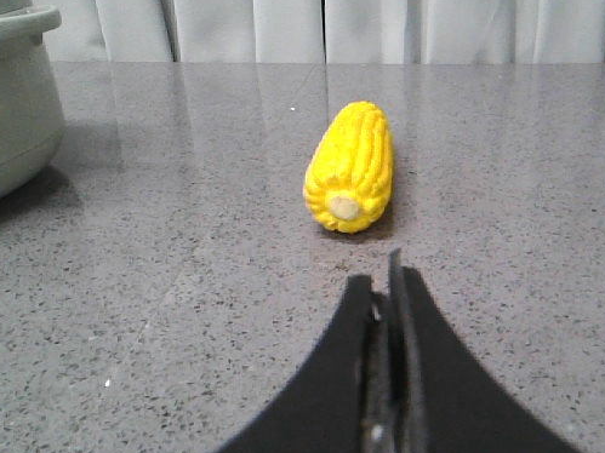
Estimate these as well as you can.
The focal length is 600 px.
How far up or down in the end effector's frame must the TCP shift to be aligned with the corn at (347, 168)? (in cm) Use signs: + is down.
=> 5.5
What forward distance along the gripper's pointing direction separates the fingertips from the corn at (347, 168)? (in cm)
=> 21.4
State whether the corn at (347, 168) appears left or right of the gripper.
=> left
